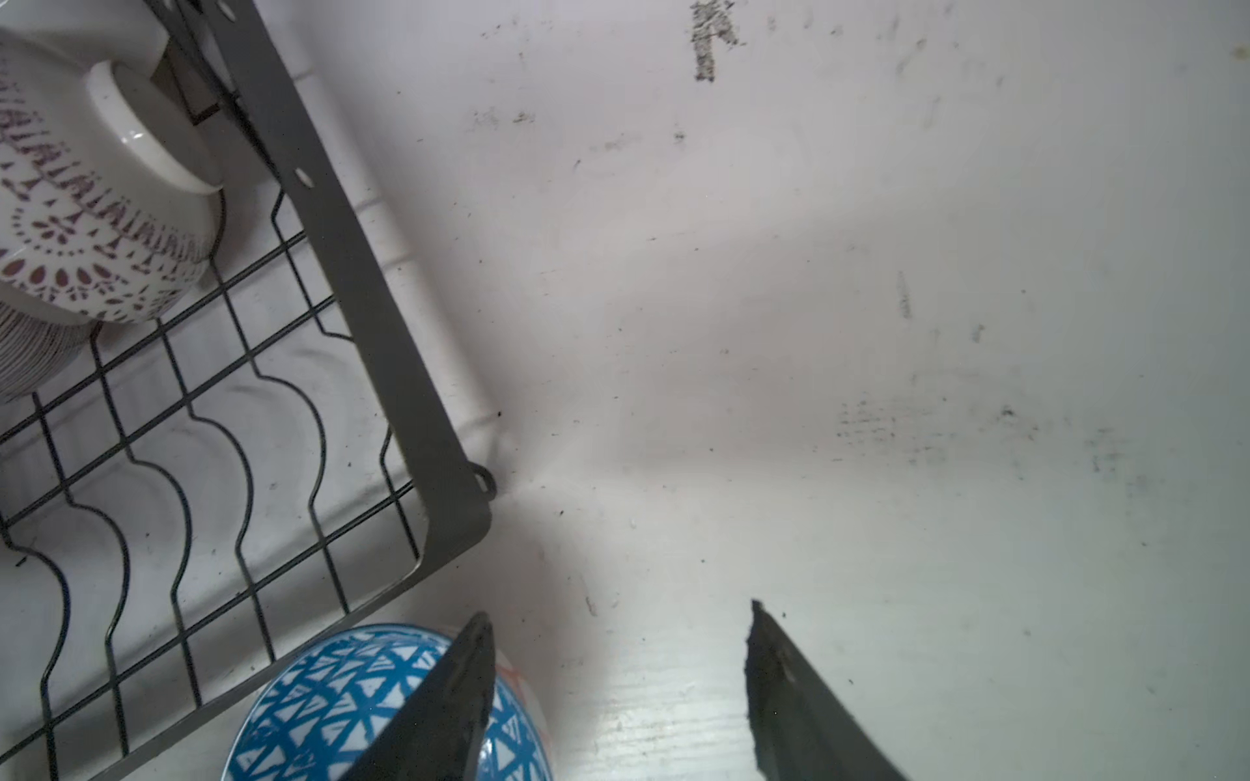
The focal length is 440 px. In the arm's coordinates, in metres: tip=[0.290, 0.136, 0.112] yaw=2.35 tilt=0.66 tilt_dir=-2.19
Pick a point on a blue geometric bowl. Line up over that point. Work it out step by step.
Blue geometric bowl: at (337, 703)
Where the gripper would land: (646, 550)
Error right in the image ≈ -0.110 m
Error up in the image ≈ -0.045 m
Image right, in the arm's axes = (cos(yaw), sin(yaw)) = (cos(2.35), sin(2.35)) = (-0.703, 0.711)
Image up, in the arm's axes = (-sin(yaw), cos(yaw)) = (-0.711, -0.703)
Move = error right * image right + error up * image up = -0.110 * (-0.703, 0.711) + (-0.045) * (-0.711, -0.703) = (0.109, -0.047) m
Target = tip + move = (0.290, 0.136) + (0.109, -0.047) = (0.399, 0.089) m
Length of the move = sqrt(0.109^2 + (-0.047)^2) = 0.119 m
Lined up before moving (within 0.02 m)? 0.119 >= 0.02, so no
